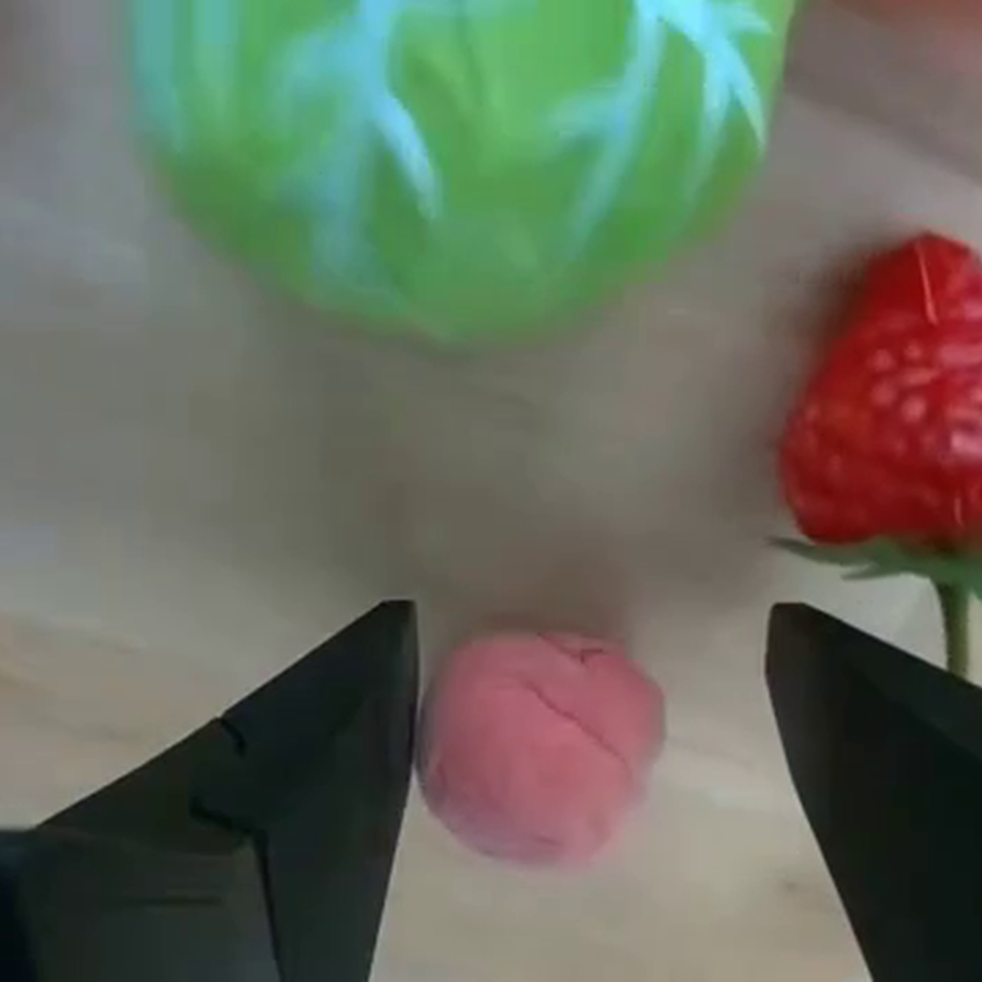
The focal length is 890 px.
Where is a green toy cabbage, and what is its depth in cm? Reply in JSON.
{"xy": [448, 154], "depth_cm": 5.0}
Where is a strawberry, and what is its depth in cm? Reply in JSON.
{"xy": [947, 445], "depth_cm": 8.7}
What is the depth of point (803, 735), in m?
0.096
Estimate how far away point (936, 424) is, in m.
0.087
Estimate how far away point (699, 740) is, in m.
0.127
